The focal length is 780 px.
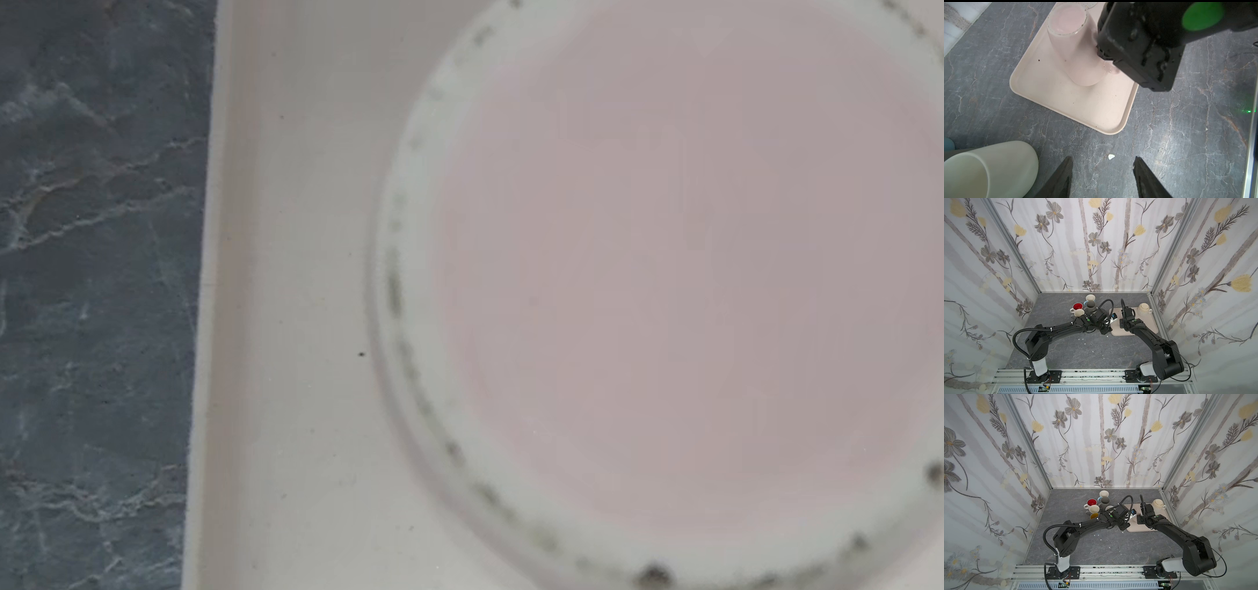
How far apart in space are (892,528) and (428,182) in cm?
4.3

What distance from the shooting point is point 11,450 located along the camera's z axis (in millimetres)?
219

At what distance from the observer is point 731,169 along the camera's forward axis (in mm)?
60

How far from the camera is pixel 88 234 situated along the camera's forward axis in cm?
22.0

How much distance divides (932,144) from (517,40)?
1.36 inches

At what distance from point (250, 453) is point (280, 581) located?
1.06 inches

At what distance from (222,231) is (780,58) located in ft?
0.52

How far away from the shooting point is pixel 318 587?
0.20m

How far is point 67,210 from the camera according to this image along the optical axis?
0.22 m

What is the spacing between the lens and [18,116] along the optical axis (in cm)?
22.8

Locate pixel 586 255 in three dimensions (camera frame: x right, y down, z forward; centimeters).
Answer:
(0.9, -0.3, 6.2)

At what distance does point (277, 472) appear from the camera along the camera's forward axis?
0.20m

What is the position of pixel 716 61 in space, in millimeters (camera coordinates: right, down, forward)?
(20, -18, 61)

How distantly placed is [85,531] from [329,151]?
0.09 m

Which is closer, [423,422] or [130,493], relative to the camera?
[423,422]

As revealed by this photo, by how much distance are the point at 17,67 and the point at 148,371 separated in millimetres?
77

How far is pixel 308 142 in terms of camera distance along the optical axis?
20.6cm

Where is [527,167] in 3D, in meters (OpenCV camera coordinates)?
(0.005, -0.009, 0.064)

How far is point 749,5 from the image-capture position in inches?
2.36
